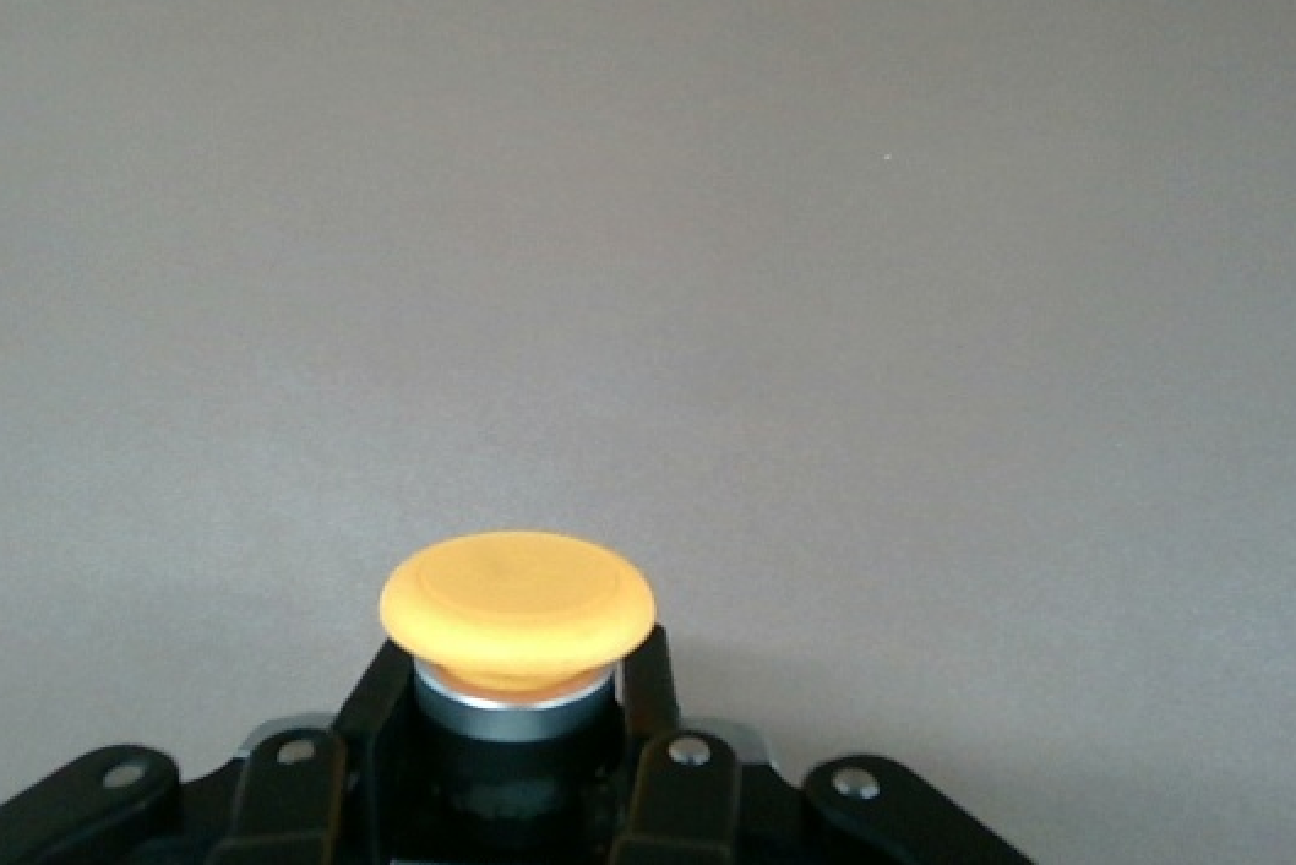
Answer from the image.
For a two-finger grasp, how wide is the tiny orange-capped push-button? 3.6 centimetres
